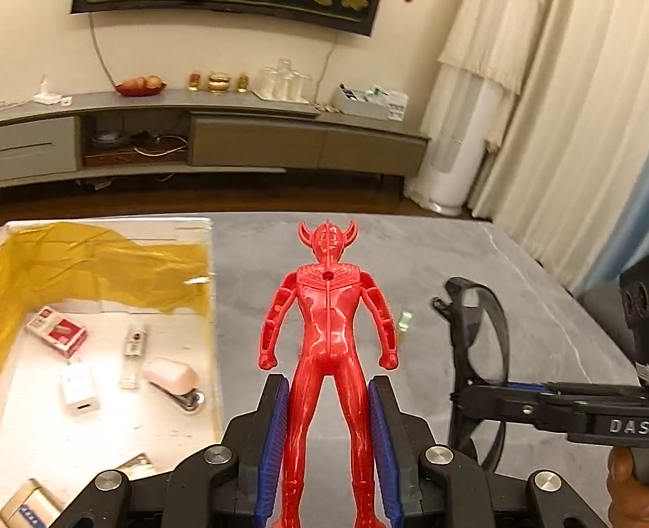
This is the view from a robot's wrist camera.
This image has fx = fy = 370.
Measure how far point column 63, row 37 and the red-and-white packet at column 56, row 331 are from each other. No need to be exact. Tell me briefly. Close to 1622 millimeters.
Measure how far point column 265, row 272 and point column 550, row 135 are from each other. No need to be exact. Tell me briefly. Close to 1825 millimeters.
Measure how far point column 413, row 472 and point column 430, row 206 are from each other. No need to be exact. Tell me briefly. Close to 2053 millimeters.
